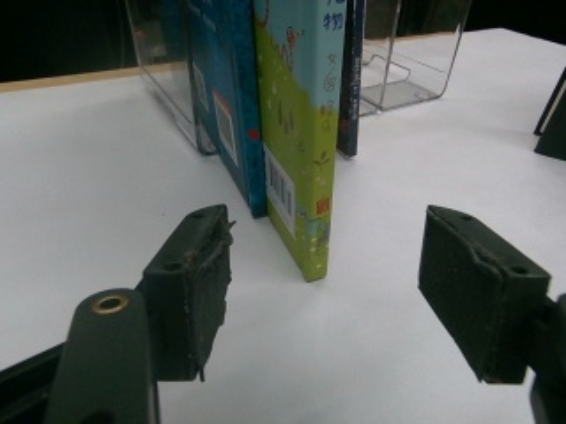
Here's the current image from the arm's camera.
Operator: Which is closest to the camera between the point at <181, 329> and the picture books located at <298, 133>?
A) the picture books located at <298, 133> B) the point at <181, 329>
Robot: B
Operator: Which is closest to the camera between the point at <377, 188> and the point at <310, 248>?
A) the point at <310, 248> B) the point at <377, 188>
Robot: A
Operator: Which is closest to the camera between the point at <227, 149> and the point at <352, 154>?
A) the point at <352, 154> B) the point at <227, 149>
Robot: B
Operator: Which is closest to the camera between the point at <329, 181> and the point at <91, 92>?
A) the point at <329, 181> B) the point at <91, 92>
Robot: A
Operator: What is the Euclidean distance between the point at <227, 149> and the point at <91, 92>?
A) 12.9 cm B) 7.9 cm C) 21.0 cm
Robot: C
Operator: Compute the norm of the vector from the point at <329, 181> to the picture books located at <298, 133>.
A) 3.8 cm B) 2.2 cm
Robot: B
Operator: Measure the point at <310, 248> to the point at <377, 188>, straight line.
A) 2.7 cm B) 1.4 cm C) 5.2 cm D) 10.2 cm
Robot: D
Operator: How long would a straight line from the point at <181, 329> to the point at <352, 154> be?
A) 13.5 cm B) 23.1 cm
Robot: B
